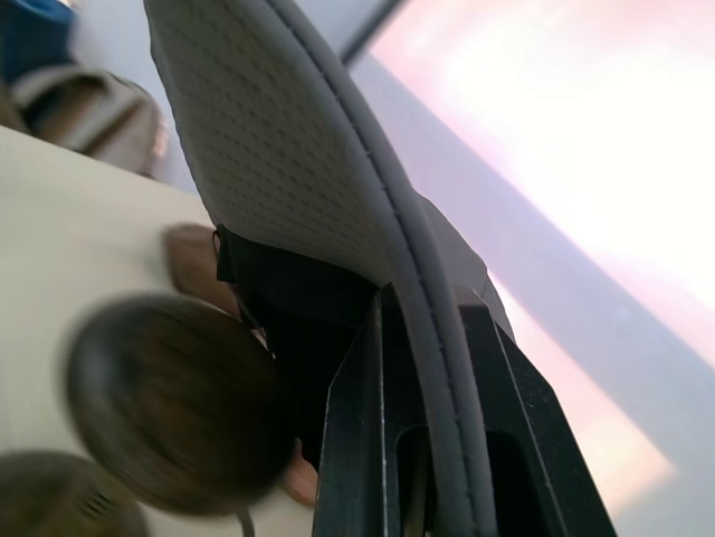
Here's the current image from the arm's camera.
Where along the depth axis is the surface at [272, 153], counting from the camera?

3.0 inches

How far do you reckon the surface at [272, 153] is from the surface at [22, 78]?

47.0 inches

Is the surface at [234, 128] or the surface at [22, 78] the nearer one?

The surface at [234, 128]

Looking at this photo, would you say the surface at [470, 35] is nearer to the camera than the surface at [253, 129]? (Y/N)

N

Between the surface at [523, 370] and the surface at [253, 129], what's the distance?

2.3 inches

